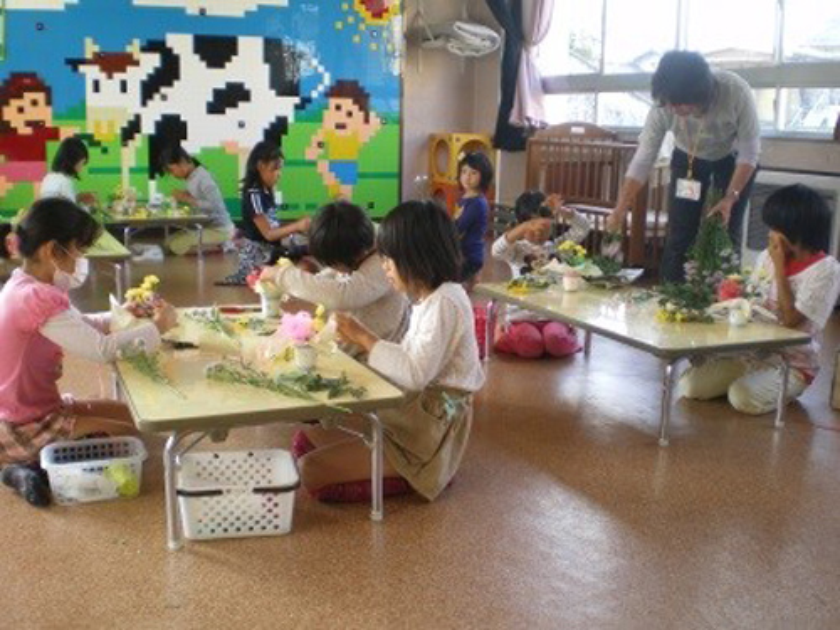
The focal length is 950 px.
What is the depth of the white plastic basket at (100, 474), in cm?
283.8
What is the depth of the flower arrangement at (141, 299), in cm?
305.9
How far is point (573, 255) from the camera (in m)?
4.465
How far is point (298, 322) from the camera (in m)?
2.819
